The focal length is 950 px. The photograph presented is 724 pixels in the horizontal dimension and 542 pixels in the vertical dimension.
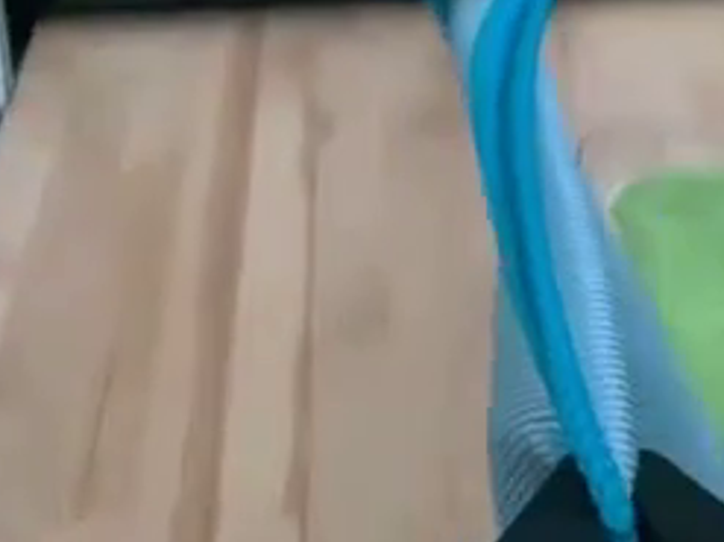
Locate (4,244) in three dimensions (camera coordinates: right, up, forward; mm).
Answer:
(-228, 16, 661)

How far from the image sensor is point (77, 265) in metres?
0.643

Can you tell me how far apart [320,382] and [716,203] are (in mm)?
245

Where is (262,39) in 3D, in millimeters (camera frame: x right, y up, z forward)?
(-76, 184, 794)

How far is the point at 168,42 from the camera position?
0.799 meters

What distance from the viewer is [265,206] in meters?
0.665

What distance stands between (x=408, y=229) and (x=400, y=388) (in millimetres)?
128

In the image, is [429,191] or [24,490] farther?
[429,191]

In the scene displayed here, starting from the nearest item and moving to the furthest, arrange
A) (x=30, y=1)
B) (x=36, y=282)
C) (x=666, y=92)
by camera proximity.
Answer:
(x=36, y=282), (x=666, y=92), (x=30, y=1)

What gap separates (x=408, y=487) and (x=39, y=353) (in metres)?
0.241

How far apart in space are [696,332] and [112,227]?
0.396 meters

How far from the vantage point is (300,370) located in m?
0.570

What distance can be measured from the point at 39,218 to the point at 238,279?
0.496 ft

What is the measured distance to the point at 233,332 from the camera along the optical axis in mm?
594

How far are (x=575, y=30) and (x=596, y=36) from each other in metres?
0.018

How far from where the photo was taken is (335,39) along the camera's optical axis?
0.788 m

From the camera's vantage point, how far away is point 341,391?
0.555 m

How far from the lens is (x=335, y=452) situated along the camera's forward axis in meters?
0.528

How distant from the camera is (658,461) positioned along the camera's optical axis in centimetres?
9.7

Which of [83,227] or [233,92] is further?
[233,92]

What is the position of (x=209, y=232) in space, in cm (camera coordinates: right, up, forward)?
(-9.7, 2.4, 65.2)

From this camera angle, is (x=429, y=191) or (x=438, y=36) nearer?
(x=429, y=191)

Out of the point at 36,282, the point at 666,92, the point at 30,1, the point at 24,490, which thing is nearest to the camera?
the point at 24,490
